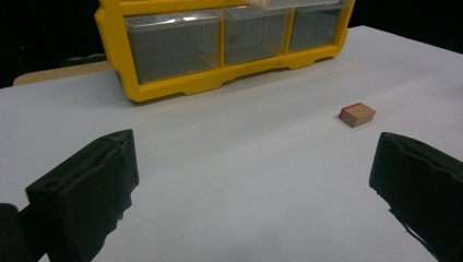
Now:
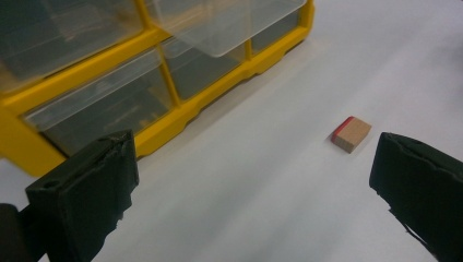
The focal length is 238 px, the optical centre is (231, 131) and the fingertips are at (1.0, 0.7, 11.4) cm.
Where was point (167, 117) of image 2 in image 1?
[210, 71]
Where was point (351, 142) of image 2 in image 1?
[355, 116]
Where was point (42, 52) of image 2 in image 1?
out of view
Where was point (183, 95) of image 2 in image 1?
[227, 60]
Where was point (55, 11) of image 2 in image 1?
out of view
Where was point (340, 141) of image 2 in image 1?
[346, 116]
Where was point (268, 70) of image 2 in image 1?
[297, 69]
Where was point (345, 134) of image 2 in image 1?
[352, 110]
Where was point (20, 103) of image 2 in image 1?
[128, 7]
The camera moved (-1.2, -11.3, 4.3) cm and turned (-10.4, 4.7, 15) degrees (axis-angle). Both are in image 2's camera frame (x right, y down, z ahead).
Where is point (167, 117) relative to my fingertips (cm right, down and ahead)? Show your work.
Same point in image 1: (210, 71)
Lens distortion: small
Without the rotation = (210, 71) rotated by (10.4, -4.7, -15) degrees = (166, 33)
Parallax in y = 33 - 117 = -84 px
Pixels from centre = 33 - 131 = -98 px
Depth = (focal length * move down - pixels from centre * move ahead) / parallax = (238 * (-11.3) - (-98) * 4.3) / (-84) = (-2689.4 - (-421.4)) / (-84) = -2268 / (-84) = 27.0 cm
Right of the camera = (x - centre x) * depth / focal length = (167 - 231) * 27.0 / 238 = -7.3 cm
Down from the camera = (y - centre y) * depth / focal length = (117 - 131) * 27.0 / 238 = -1.6 cm
Offset = (right, down, depth) - fingertips = (-7.3, -1.6, 27.0) - (1.0, 0.7, 11.4) = (-8.3, -2.3, 15.6) cm
Between the fingers? no
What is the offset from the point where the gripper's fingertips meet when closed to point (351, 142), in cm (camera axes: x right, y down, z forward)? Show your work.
Same point in image 1: (355, 116)
Lens distortion: small
Without the rotation = (355, 116) rotated by (10.4, -4.7, -15) degrees = (322, 44)
Parallax in y = 44 - 142 = -98 px
Pixels from centre = 44 - 131 = -87 px
Depth = (focal length * move down - pixels from centre * move ahead) / parallax = (238 * (-11.3) - (-87) * 4.3) / (-98) = (-2689.4 - (-374.1)) / (-98) = -2315.3 / (-98) = 23.6 cm
Right of the camera = (x - centre x) * depth / focal length = (351 - 231) * 23.6 / 238 = 11.9 cm
Down from the camera = (y - centre y) * depth / focal length = (142 - 131) * 23.6 / 238 = 1.1 cm
Offset = (right, down, depth) - fingertips = (11.9, 1.1, 23.6) - (1.0, 0.7, 11.4) = (10.9, 0.4, 12.2) cm
Between the fingers? no
